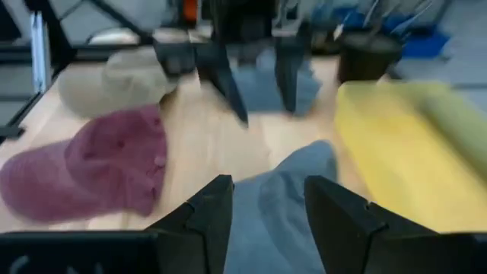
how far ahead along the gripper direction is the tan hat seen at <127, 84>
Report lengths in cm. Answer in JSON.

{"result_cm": 33.7}

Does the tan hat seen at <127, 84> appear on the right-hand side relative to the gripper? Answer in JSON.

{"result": false}

